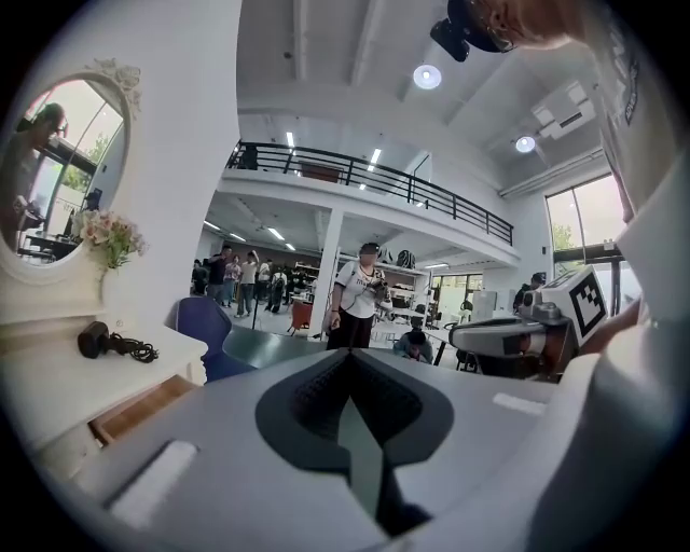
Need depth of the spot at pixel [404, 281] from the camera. 432 cm
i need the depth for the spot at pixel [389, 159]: 427 cm
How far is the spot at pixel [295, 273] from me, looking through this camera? 518 cm
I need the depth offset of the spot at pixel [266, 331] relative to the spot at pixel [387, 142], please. -86 cm
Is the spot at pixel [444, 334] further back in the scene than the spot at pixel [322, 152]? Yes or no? No
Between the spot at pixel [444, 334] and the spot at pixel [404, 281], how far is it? 269 cm
